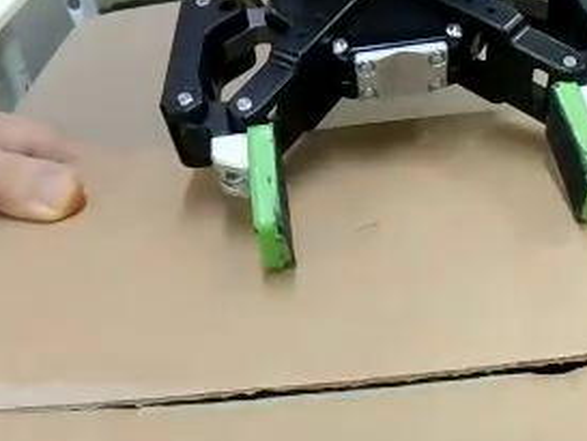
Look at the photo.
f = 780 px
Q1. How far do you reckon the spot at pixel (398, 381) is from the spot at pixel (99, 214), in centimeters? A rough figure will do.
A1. 13 cm.

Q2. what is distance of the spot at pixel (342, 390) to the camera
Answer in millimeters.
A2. 189 mm.

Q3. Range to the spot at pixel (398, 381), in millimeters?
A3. 189 mm.

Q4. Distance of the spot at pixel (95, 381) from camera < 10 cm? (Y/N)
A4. N.

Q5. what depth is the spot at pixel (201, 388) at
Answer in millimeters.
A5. 183 mm.

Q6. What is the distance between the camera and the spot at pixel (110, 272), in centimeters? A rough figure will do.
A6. 24 cm.

